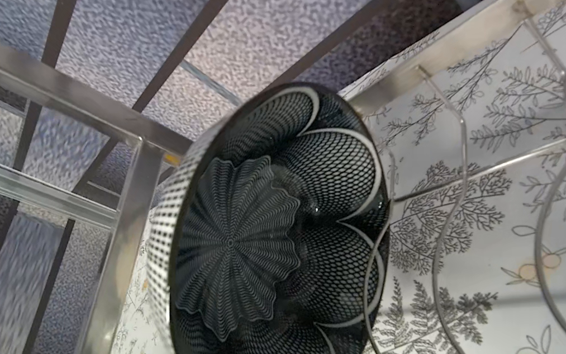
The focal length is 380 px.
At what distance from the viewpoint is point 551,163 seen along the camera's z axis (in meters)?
0.175

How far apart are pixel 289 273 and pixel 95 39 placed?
0.983 ft

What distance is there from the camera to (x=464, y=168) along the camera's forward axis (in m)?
0.200

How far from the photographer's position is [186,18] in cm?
32.3

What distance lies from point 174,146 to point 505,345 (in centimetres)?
17.0

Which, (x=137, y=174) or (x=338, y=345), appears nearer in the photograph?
(x=338, y=345)

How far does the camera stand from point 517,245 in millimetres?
169

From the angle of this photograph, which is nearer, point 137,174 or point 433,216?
point 137,174

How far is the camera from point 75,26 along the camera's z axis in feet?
1.129

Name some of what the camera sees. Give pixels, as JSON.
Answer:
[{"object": "navy bowl", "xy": [273, 259]}]

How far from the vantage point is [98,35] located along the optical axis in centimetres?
35.0

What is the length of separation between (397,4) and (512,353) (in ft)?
0.740

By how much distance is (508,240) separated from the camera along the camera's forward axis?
172 mm

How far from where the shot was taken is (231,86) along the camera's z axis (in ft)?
1.244

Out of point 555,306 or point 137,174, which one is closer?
point 555,306

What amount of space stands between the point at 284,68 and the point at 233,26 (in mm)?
56

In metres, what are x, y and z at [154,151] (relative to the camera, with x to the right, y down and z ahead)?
(-0.063, -0.011, 0.183)

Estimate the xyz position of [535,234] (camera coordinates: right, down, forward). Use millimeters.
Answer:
(106, 24, 165)
